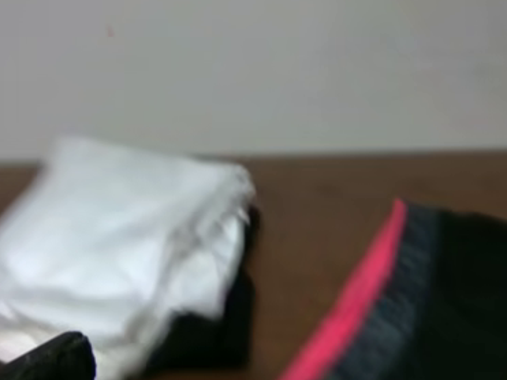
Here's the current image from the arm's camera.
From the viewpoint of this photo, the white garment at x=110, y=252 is 29.3 centimetres away.
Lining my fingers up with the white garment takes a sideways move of 12.8 centimetres left.
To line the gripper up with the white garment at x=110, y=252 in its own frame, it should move 12.8 centimetres left and 9.0 centimetres down.
